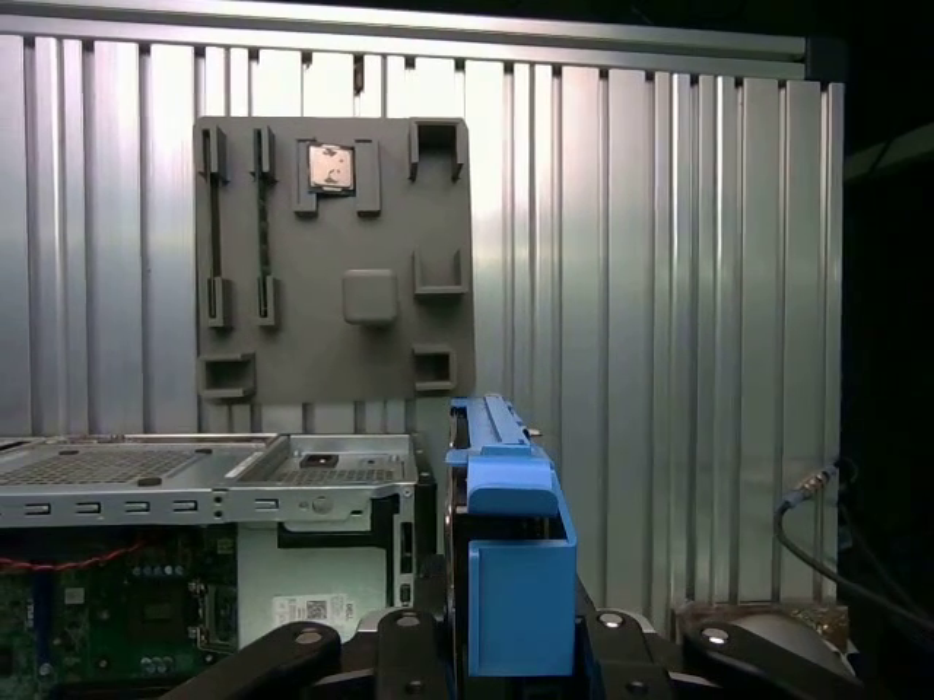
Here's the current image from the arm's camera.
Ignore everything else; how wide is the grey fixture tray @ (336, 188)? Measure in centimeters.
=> Just about 20.5 cm.
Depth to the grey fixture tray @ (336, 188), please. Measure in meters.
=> About 0.436 m from the camera.
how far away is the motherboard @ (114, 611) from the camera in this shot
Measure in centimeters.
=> Close to 41.9 cm.
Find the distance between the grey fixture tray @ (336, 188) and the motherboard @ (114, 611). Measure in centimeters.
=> Roughly 35.3 cm in a straight line.
